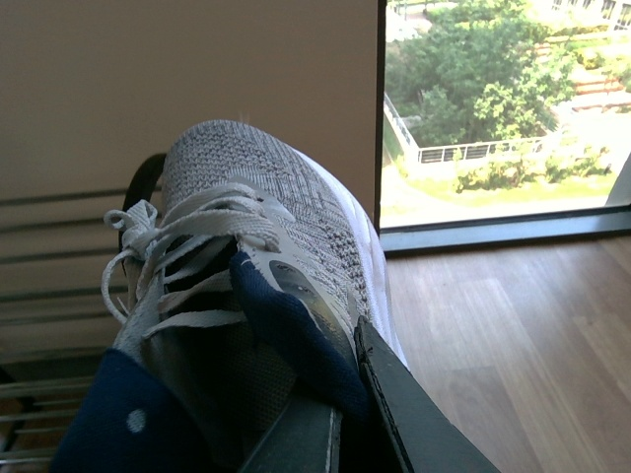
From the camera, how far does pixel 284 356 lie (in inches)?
3.07

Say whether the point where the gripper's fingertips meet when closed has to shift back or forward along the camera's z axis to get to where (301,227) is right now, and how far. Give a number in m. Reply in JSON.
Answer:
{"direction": "forward", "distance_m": 0.038}

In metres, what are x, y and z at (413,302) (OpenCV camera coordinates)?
(0.232, 0.145, 0.930)

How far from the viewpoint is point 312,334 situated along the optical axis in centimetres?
7.3

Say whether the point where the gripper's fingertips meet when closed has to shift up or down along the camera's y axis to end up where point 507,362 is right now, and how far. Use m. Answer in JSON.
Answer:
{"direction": "down", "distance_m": 0.227}

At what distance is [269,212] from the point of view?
0.137m

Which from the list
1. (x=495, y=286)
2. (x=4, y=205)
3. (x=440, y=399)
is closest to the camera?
(x=4, y=205)

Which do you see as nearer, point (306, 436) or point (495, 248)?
point (306, 436)

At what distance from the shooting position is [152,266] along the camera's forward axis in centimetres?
12.7

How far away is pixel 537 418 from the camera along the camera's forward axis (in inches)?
28.11

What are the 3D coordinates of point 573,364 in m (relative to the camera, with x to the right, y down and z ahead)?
(0.524, 0.251, 0.790)

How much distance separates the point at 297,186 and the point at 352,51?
0.888ft

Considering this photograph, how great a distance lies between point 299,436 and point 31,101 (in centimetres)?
44.5

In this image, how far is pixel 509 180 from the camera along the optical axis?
119.2cm

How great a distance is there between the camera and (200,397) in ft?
0.351

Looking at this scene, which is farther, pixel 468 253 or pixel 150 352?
pixel 468 253

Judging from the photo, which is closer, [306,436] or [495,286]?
[306,436]

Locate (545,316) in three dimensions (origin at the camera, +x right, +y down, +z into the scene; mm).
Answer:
(519, 171, 878)

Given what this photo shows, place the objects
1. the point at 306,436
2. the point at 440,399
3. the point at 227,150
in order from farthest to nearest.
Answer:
the point at 440,399 > the point at 227,150 > the point at 306,436

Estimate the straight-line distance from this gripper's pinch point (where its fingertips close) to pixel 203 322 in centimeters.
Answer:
3.9

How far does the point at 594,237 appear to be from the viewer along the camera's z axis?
1067mm

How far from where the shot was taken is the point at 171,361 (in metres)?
0.106

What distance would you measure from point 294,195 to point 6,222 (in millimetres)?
460

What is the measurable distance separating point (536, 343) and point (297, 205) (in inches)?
34.11

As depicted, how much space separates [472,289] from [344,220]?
886mm

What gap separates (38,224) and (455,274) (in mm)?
866

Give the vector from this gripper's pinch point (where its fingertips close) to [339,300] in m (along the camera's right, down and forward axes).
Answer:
(-0.001, -0.007, 0.006)
